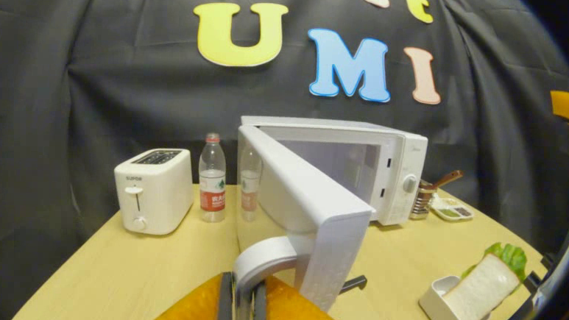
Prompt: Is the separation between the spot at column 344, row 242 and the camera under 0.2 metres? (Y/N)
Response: Y

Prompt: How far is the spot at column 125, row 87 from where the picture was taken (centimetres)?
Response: roughly 64.4 centimetres

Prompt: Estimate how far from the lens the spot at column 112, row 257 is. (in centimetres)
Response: roughly 33.8 centimetres

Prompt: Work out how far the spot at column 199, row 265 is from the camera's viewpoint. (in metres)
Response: roughly 0.379 metres

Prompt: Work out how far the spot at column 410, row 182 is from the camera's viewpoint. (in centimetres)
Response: roughly 52.5 centimetres

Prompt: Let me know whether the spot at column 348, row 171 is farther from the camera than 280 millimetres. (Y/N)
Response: Y

